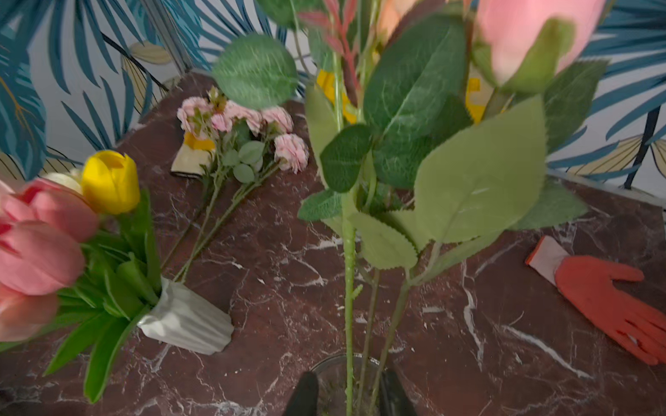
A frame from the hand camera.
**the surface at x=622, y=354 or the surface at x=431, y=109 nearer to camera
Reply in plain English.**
The surface at x=431, y=109, it seems.

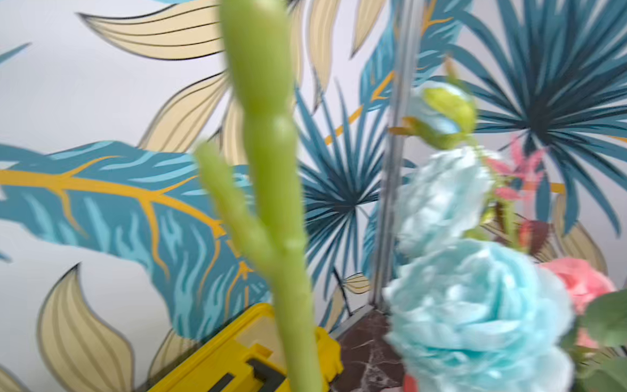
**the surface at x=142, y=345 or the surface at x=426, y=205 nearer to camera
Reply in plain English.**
The surface at x=426, y=205, it seems.

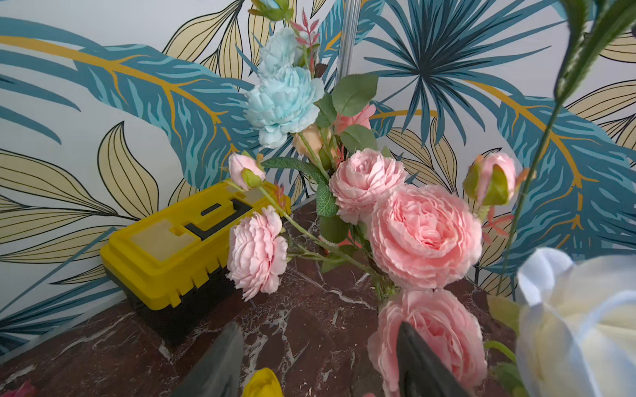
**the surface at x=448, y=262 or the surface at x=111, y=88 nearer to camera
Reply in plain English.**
The surface at x=448, y=262, it seems.

